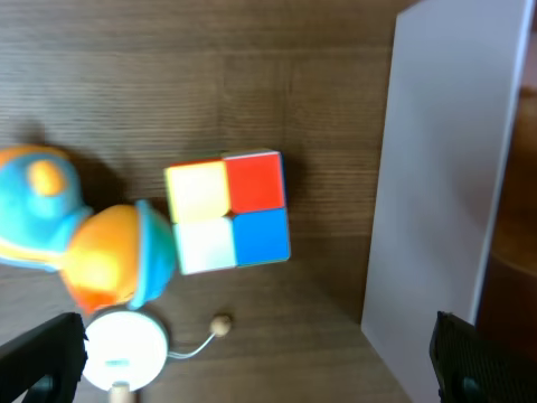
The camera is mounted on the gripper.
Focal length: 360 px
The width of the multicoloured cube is 50 mm.
